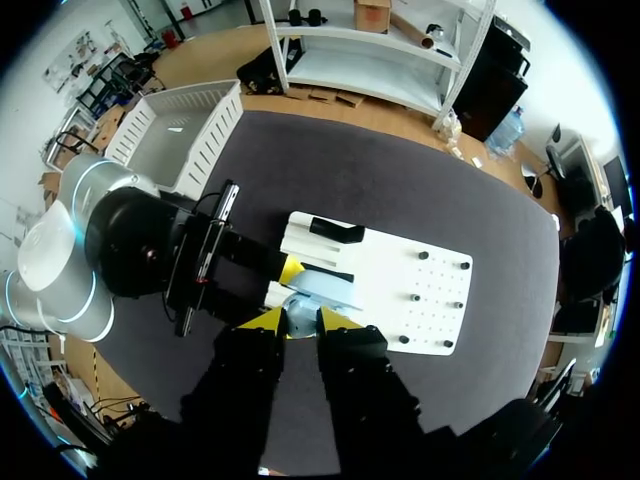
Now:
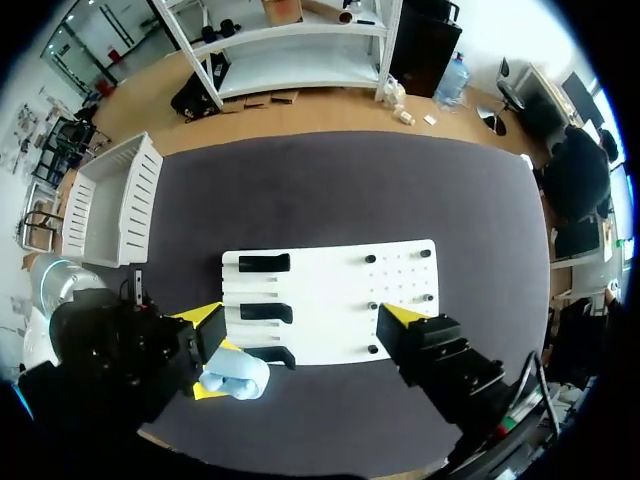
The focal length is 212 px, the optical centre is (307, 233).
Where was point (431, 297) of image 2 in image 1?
[461, 306]
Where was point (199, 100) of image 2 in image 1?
[266, 77]
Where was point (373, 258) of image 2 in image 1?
[426, 255]
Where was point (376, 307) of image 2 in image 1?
[417, 300]
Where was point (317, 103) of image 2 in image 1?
[378, 114]
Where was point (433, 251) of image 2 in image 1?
[470, 266]
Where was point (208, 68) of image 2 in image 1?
[284, 49]
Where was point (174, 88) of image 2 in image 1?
[242, 59]
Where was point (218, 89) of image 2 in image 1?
[288, 72]
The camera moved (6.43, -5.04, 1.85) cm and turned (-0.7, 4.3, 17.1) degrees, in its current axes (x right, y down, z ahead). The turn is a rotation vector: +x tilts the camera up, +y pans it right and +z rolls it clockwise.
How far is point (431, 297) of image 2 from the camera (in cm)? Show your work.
Match in image 1: (461, 306)
Lens distortion: too large to triangulate
Depth by eye ≈ 23.9 cm
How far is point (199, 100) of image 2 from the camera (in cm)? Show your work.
Match in image 1: (266, 77)
Lens distortion: too large to triangulate
Depth by eye ≈ 115.7 cm
